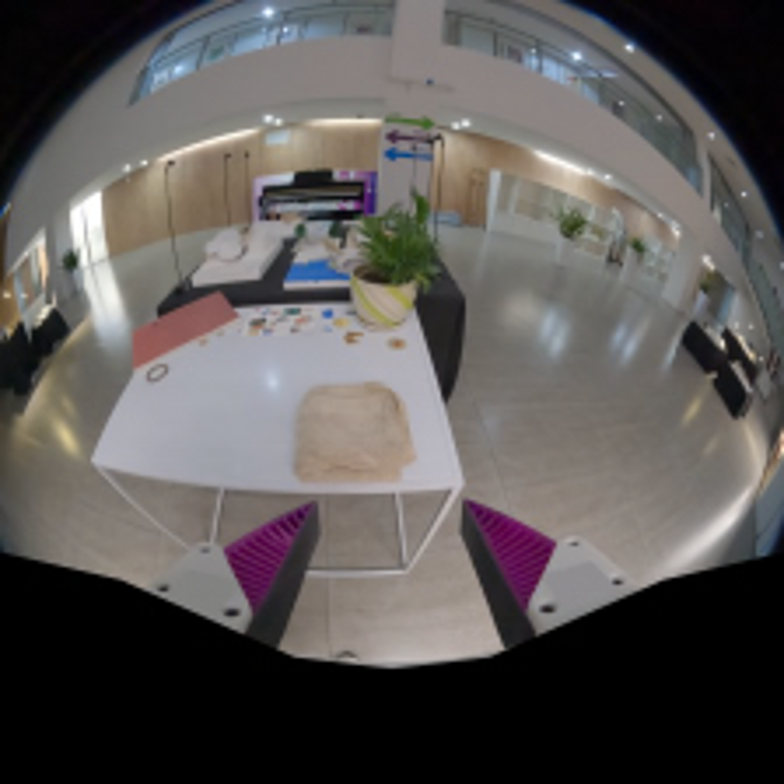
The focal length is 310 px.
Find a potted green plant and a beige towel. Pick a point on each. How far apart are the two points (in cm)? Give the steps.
Potted green plant: pixel (397, 250), depth ≈ 66.8 cm
Beige towel: pixel (362, 432), depth ≈ 54.7 cm
Gap in the image plane ≈ 41.0 cm
Depth gap = 66.8 - 54.7 = 12.1 cm
Total distance = √(gap in the image plane² + depth gap²) = √(41.0² + 12.1²) = 42.7 cm
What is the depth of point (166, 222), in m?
4.181
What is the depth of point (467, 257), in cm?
384.6
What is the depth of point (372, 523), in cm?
120.5
